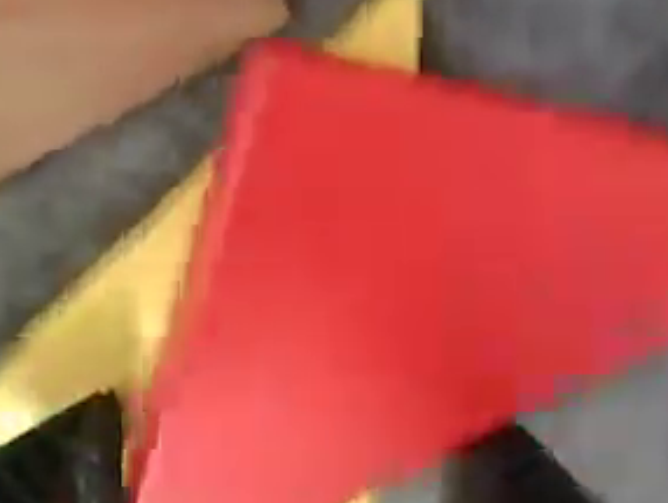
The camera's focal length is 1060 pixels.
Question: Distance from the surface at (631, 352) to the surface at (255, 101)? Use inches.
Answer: 1.9 in

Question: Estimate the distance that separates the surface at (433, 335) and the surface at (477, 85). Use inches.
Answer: 1.0 in

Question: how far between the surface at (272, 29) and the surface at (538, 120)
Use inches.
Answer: 1.1 in

